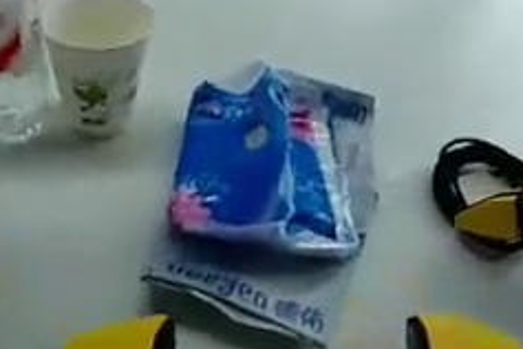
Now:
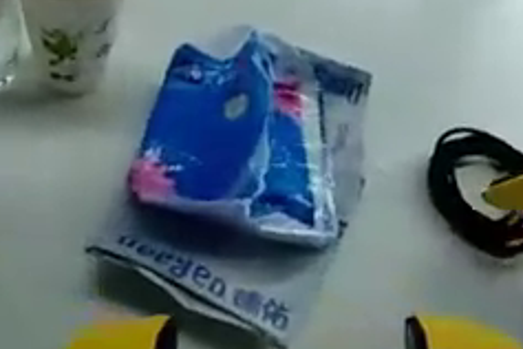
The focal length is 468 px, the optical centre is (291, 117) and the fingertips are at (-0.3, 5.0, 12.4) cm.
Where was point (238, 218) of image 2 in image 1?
[274, 239]
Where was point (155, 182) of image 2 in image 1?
[194, 212]
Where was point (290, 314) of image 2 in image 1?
[324, 319]
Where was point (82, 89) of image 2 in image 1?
[111, 131]
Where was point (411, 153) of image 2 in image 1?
[417, 164]
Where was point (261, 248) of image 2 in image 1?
[293, 263]
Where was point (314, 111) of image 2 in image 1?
[326, 135]
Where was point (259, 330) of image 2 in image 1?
[299, 334]
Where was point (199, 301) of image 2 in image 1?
[246, 314]
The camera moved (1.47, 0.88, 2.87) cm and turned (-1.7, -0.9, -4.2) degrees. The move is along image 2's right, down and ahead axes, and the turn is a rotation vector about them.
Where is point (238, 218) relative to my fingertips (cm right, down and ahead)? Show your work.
Match in image 1: (274, 239)
Lens distortion: small
With the camera's turn undone = (274, 239) rotated by (1.7, 0.9, 4.2) degrees = (273, 223)
Parallax in x = 273 - 238 = 35 px
Pixels from centre = 273 - 291 = -18 px
Depth = (focal length × move right - pixels from centre × move ahead) / parallax = (468 × 1.47 - (-18) × 2.87) / 35 = (687.96 - (-51.66)) / 35 = 739.62 / 35 = 21.1 cm
Right of the camera = (x - centre x) × depth / focal length = (238 - 291) × 21.1 / 468 = -2.4 cm
Down from the camera = (y - centre y) × depth / focal length = (218 - 117) × 21.1 / 468 = 4.6 cm
Offset = (right, down, depth) - fingertips = (-2.4, 4.6, 21.1) - (-0.3, 5.0, 12.4) = (-2.1, -0.4, 8.7) cm
Between the fingers? no
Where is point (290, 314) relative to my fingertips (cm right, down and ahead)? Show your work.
Match in image 1: (324, 319)
Lens distortion: too large to triangulate
Estimated depth ≈ 20.7 cm
Right of the camera ≈ -0.1 cm
Down from the camera ≈ 9.3 cm
Offset = (right, down, depth) - fingertips = (-0.1, 9.3, 20.7) - (-0.3, 5.0, 12.4) = (0.2, 4.3, 8.3) cm
Between the fingers? no
